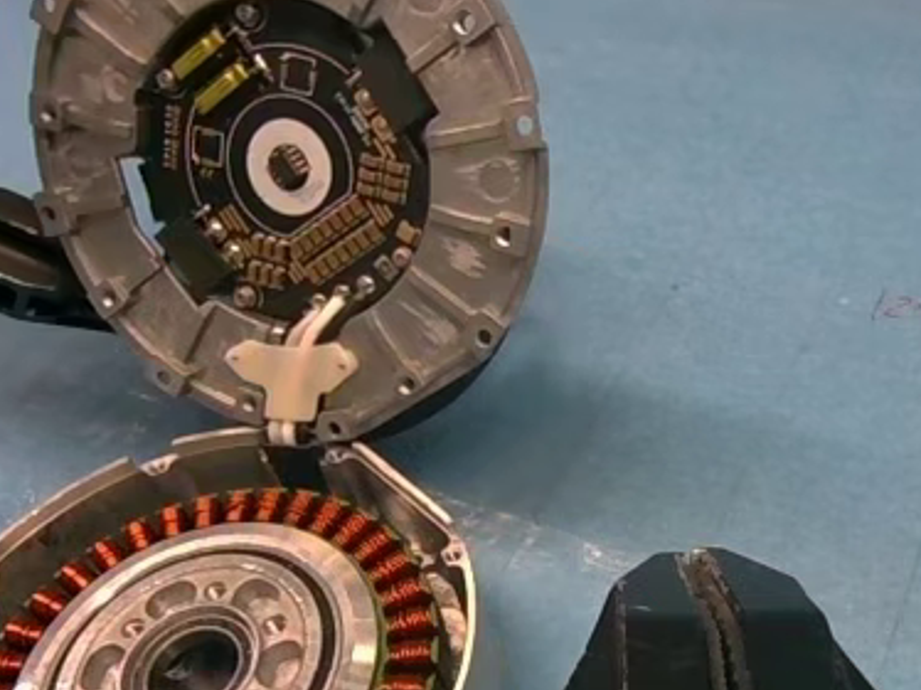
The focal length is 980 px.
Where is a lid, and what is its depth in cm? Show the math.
Pixel: (306, 77)
Opposite edges: (40, 162), (545, 162)
Span in pixels = 545 − 40 = 505 px
Real span ≈ 9.1 cm
Distance from the camera = focal length × real span ÷ span in pixels = 980 × 9.1 ÷ 505 = 17.7 cm
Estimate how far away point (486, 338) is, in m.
0.171
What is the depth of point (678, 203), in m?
0.257
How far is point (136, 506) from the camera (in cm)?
18.0
